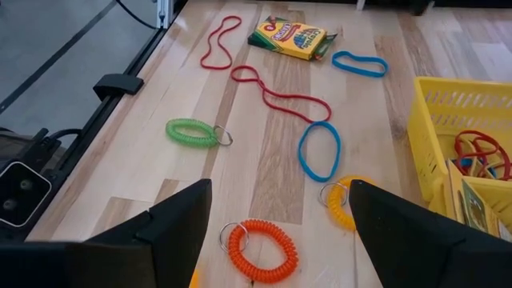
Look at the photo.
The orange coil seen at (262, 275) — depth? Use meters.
0.192m
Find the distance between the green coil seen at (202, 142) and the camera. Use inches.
10.7in
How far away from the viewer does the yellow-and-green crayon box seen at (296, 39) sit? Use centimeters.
36.5cm
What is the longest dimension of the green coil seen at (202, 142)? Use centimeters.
5.7cm
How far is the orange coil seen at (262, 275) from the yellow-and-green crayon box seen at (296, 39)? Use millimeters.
304mm
